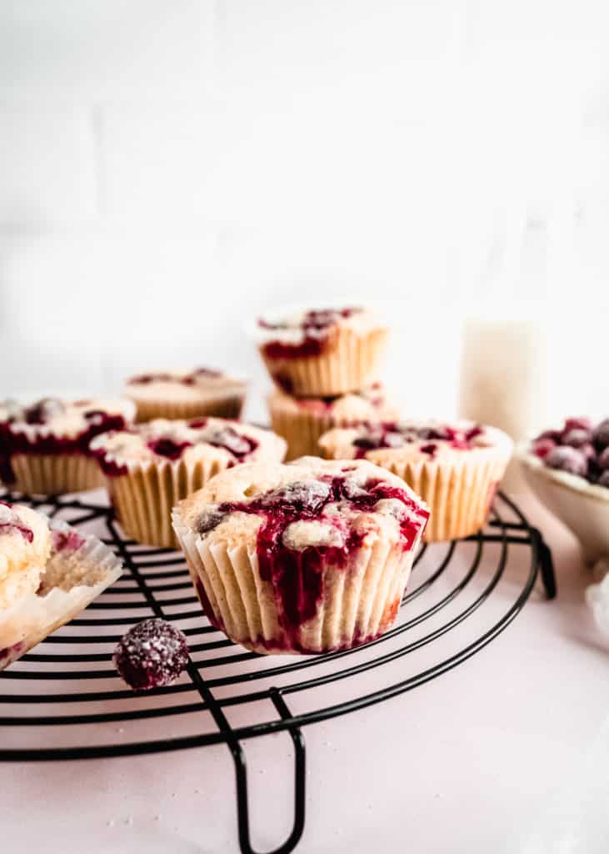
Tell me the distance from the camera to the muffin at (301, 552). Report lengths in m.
0.270m
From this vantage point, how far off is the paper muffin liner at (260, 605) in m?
0.284m
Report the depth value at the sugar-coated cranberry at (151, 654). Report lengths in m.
0.257m
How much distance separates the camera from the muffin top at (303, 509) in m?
0.285m
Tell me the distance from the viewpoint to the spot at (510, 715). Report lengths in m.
0.295m
